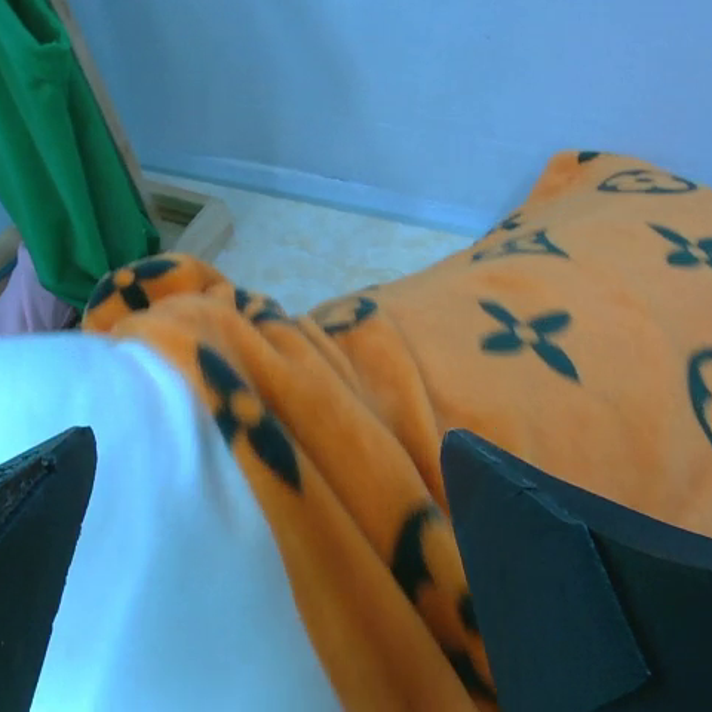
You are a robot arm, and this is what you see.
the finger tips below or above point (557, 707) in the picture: Above.
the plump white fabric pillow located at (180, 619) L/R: Left.
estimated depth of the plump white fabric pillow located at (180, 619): 19.0 centimeters.
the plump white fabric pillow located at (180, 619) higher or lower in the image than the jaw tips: Lower.
